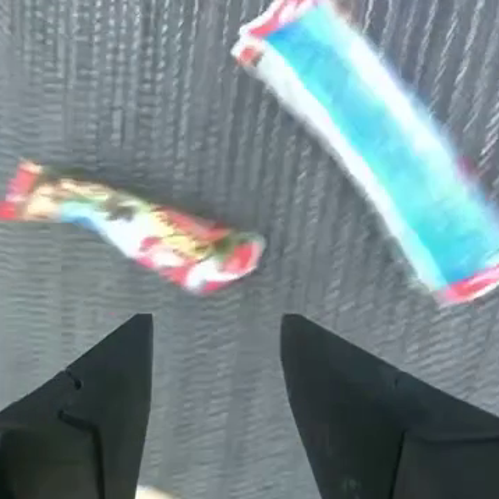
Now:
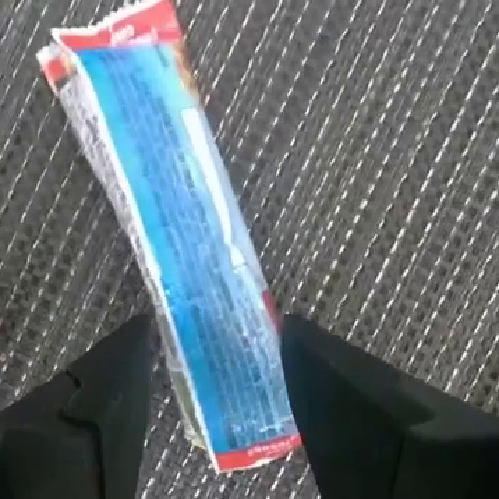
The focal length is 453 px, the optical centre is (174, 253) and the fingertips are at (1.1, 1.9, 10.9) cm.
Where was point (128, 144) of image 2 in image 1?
[318, 86]
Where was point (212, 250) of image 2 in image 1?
[399, 141]
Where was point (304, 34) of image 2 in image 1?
out of view
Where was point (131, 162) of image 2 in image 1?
[323, 97]
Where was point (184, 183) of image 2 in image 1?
[367, 97]
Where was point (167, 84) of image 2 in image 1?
[332, 31]
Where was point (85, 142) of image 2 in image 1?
[283, 97]
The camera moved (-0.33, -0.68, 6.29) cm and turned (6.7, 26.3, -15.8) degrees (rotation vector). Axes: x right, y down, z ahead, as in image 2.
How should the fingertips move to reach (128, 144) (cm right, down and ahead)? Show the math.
Same point in image 1: (318, 86)
Lens distortion: small
Corrected for the turn = (318, 86) rotated by (-6.7, -26.3, 15.8) degrees = (136, 165)
Disparity in y = 165 - 144 = 21 px
Pixels from centre = 165 - 253 = -88 px
Depth = (focal length * move down - pixels from centre * move ahead) / disparity = (453 * (-0.68) - (-88) * 6.29) / 21 = (-308.04 - (-553.52)) / 21 = 245.48 / 21 = 11.7 cm
Right of the camera = (x - centre x) * depth / focal length = (128 - 174) * 11.7 / 453 = -1.2 cm
Down from the camera = (y - centre y) * depth / focal length = (144 - 253) * 11.7 / 453 = -2.8 cm
From the fingertips = (right, down, depth) - fingertips = (-1.2, -2.8, 11.7) - (1.1, 1.9, 10.9) = (-2.3, -4.7, 0.8) cm
Is that point where the fingertips would close? no
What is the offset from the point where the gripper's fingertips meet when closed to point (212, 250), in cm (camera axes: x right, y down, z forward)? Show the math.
Same point in image 1: (399, 141)
Lens distortion: small, but the shift is too small to rely on once the turn is undone
Depth ~ 11.9 cm
Right of the camera = (x - centre x) * depth / focal length = (212 - 174) * 11.9 / 453 = 1.0 cm
Down from the camera = (y - centre y) * depth / focal length = (250 - 253) * 11.9 / 453 = -0.1 cm
From the fingertips = (right, down, depth) - fingertips = (1.0, -0.1, 11.9) - (1.1, 1.9, 10.9) = (-0.1, -2.0, 1.0) cm
Is that point where the fingertips would close? no
